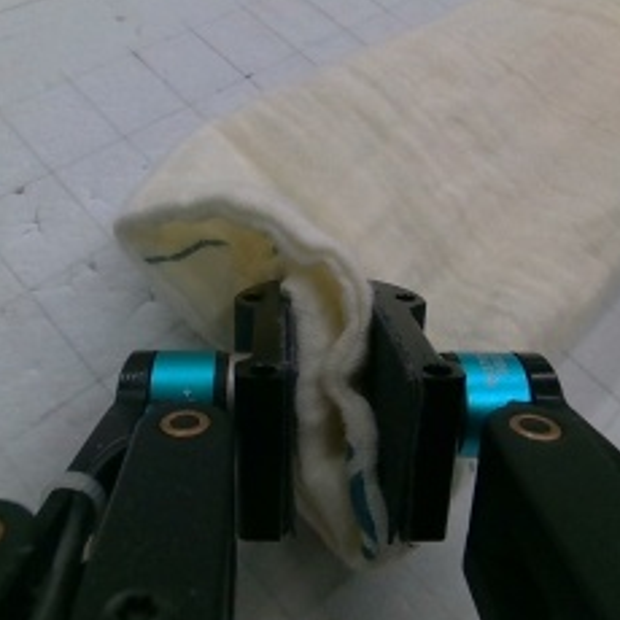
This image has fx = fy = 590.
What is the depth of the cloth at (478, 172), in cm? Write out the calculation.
True size ~ 9.0 cm
Edge pixels: (355, 57), (610, 294)
Size in the image = sqrt((610 - 355)**2 + (294 - 57)**2) = 348 px
Depth = focal length * true size / size in the image = 590 * 9.0 / 348 = 15.3 cm
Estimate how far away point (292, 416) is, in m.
0.081
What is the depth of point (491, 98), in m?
0.162
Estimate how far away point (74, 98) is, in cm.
14.4
